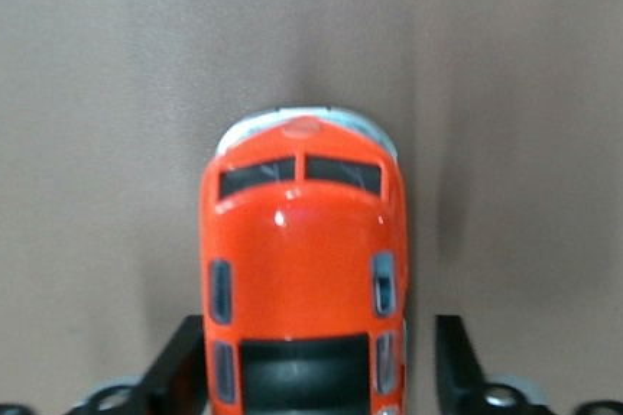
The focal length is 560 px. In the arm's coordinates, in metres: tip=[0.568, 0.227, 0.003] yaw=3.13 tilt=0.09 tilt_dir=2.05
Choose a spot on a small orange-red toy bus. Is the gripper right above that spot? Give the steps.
Small orange-red toy bus: at (304, 250)
Going straight down, the gripper lands at: (323, 339)
Gap right in the image: about -0.002 m
Gap up in the image: about 0.042 m
Image right, in the arm's axes = (cos(yaw), sin(yaw)) = (cos(3.13), sin(3.13)) = (-1.000, 0.012)
Image up, in the arm's axes = (-sin(yaw), cos(yaw)) = (-0.012, -1.000)
Move = gap right * image right + gap up * image up = -0.002 * (-1.000, 0.012) + 0.042 * (-0.012, -1.000) = (0.001, -0.042) m
Goal = tip + move = (0.568, 0.227) + (0.001, -0.042) = (0.569, 0.185) m
Distance to move = sqrt(0.001^2 + (-0.042)^2) = 0.042 m
Lined up (within 0.02 m)? 0.042 >= 0.02, so no
